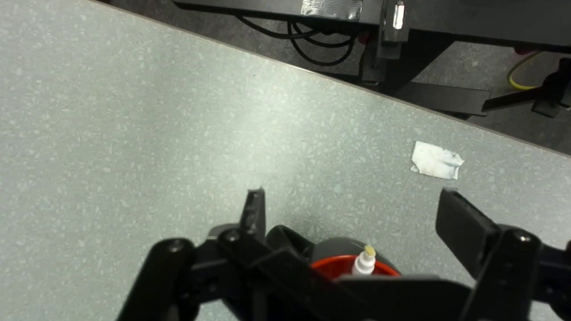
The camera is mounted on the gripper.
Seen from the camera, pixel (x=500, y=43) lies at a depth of 10.6 in.
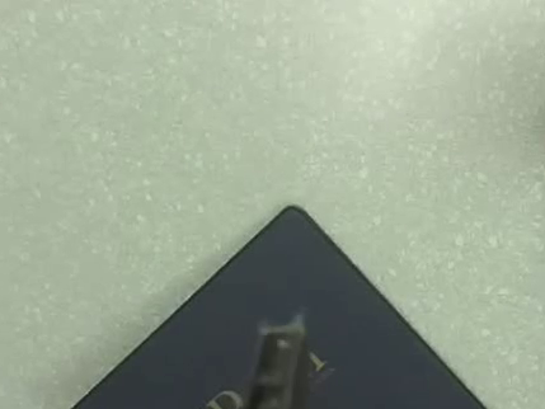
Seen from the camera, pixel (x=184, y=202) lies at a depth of 26.1 in.
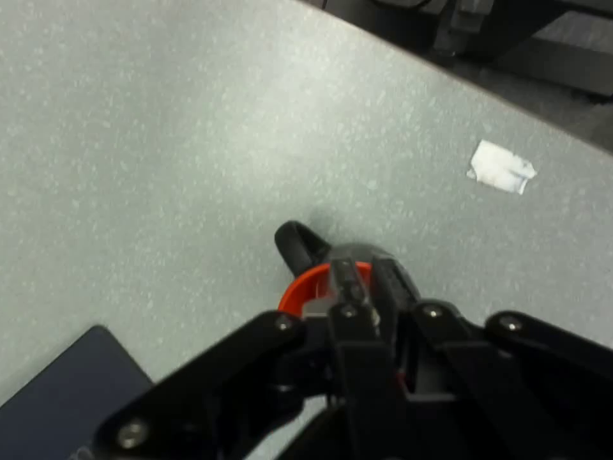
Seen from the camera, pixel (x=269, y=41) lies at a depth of 13.2 in.
